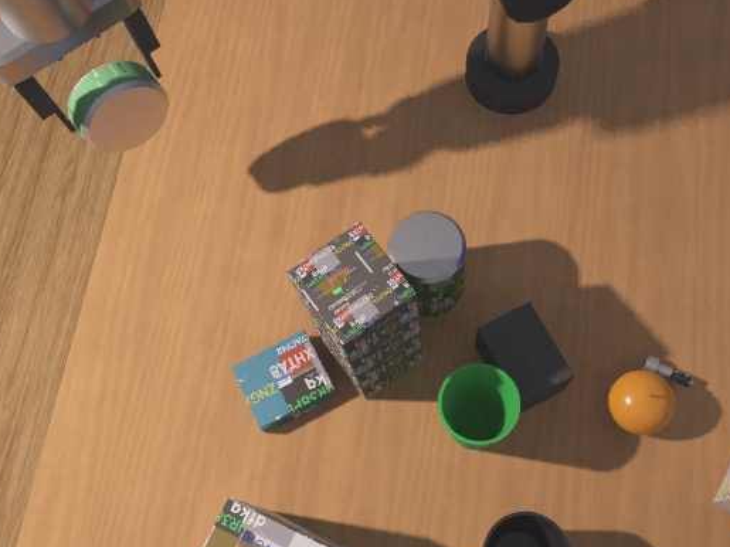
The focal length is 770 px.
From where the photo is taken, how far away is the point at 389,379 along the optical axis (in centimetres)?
76.9

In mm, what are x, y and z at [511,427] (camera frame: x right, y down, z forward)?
(125, 132, 651)

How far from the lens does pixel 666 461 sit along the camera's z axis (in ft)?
2.394

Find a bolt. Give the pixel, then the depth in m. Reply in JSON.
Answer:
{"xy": [666, 371], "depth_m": 0.746}

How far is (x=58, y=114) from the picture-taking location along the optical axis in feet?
2.243

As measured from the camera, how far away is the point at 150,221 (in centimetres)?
87.6

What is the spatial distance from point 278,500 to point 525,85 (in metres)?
0.514

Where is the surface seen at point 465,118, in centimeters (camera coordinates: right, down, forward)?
(11.6, -17.8, 88.6)

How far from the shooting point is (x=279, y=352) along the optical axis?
2.560 ft

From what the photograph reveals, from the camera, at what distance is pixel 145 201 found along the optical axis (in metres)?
0.885

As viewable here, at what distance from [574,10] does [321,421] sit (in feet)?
1.873

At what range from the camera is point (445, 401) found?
2.279ft

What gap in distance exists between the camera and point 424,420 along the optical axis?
2.517 feet
